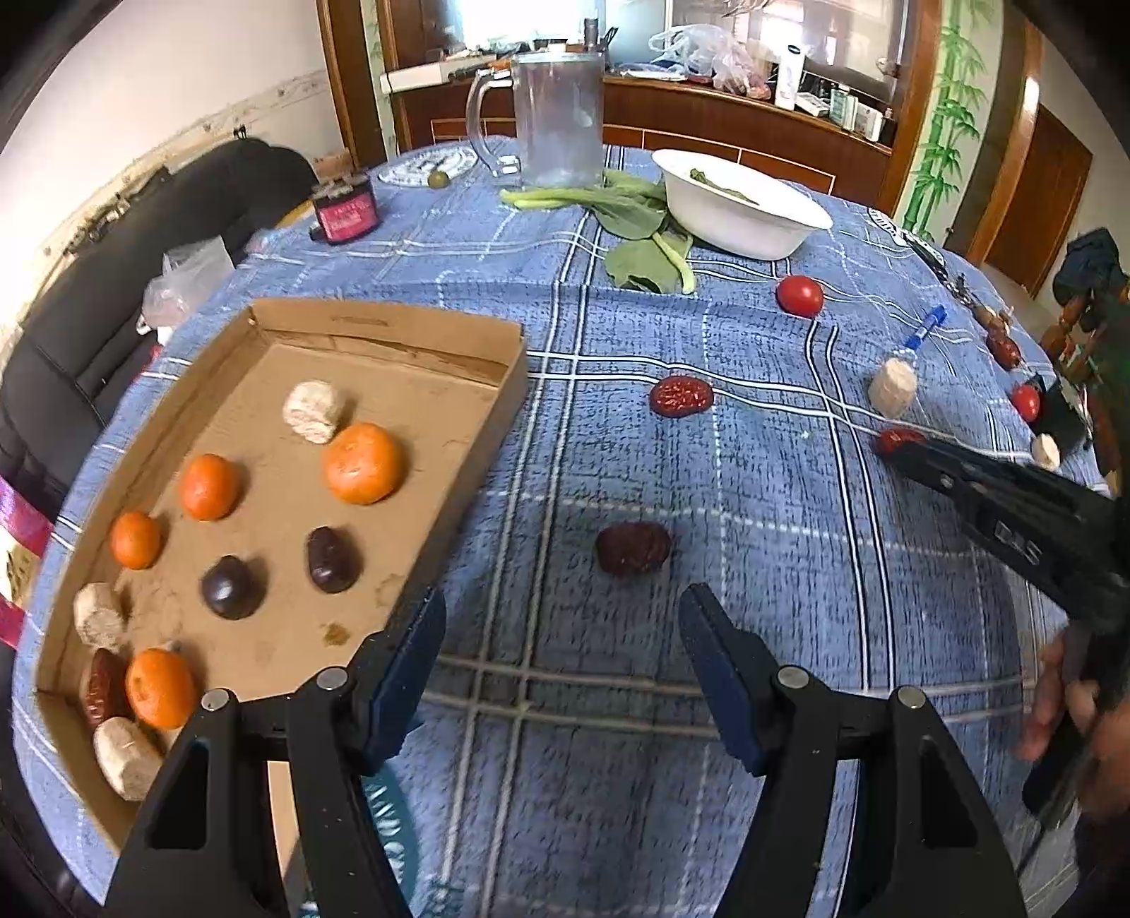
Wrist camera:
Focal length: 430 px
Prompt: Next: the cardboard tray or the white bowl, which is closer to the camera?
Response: cardboard tray

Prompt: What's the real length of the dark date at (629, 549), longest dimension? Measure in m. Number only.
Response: 0.028

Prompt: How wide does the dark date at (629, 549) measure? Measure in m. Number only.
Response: 0.019

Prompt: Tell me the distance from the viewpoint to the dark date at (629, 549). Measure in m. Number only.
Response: 0.153

